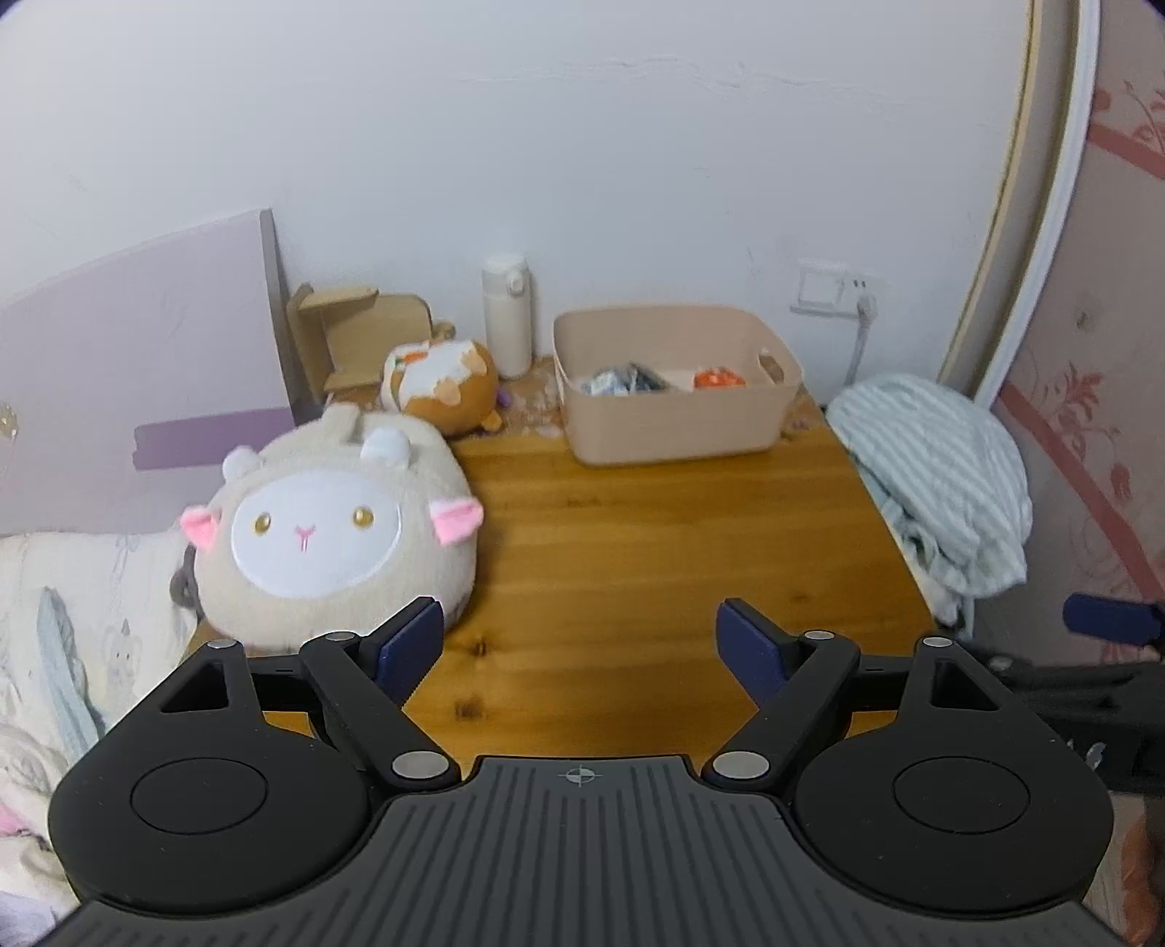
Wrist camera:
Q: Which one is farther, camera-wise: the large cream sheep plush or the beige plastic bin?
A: beige plastic bin
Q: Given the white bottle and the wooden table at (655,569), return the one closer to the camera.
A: wooden table
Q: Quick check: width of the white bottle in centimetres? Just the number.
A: 6.8
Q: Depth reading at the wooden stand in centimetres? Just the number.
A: 72.2
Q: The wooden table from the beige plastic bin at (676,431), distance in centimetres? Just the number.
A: 17.4
